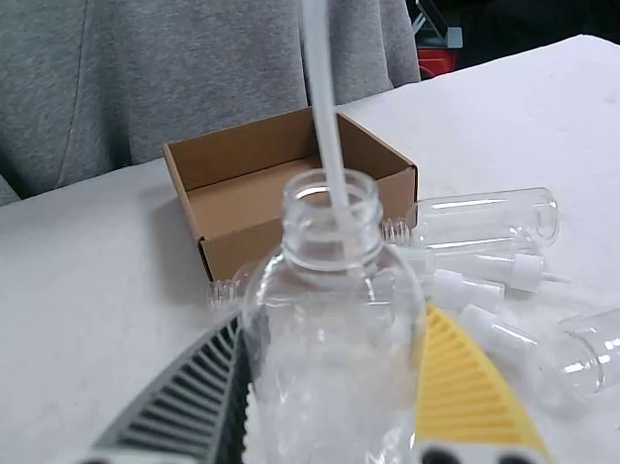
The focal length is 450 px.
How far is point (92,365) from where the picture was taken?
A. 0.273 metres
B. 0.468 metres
A.
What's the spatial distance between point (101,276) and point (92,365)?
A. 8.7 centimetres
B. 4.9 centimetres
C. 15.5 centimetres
A.
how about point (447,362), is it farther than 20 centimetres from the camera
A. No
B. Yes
A.
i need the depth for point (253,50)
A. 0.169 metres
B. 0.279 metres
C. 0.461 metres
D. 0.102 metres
C.
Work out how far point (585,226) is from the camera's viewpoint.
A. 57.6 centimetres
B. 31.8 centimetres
B.
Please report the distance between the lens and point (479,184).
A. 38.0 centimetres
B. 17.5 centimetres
A.
